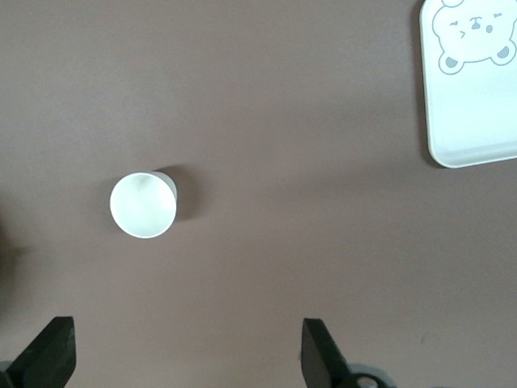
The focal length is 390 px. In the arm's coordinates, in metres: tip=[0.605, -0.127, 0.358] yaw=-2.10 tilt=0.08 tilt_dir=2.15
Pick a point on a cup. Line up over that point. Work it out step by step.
Cup: pixel (143, 197)
Spot straight below the gripper: (215, 195)
Gap right in the picture: about -0.079 m
Gap up in the picture: about 0.010 m
Picture right, in the arm's axes = (cos(yaw), sin(yaw)) = (cos(-2.10), sin(-2.10)) = (-0.505, -0.863)
Picture up, in the arm's axes = (-sin(yaw), cos(yaw)) = (0.863, -0.505)
Move = gap right * picture right + gap up * picture up = -0.079 * (-0.505, -0.863) + 0.010 * (0.863, -0.505) = (0.049, 0.063) m
New position = tip + move = (0.605, -0.127) + (0.049, 0.063) = (0.654, -0.064) m
Distance to move = sqrt(0.049^2 + 0.063^2) = 0.080 m
Already lined up (within 0.02 m)? 0.080 >= 0.02, so no
